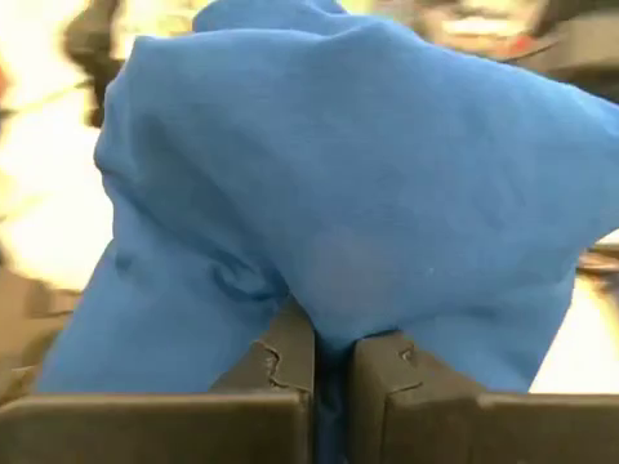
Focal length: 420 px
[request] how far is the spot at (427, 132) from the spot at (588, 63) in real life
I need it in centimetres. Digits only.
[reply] 21.1
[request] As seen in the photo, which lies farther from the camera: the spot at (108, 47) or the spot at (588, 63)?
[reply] spot at (108, 47)
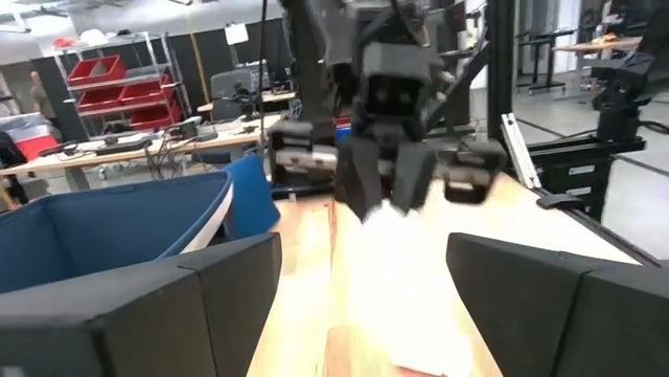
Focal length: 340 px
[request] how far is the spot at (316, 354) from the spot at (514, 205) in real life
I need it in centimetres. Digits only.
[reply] 38.1
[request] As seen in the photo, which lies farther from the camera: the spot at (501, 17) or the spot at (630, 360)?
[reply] spot at (501, 17)
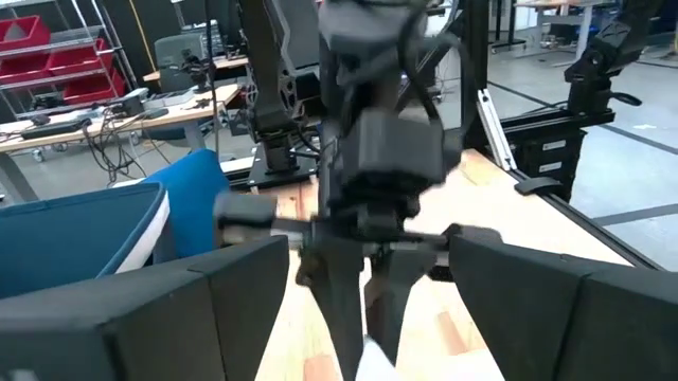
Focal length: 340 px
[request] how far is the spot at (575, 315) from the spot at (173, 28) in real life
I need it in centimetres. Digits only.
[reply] 517.0
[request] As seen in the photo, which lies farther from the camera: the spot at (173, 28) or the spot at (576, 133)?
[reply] spot at (173, 28)
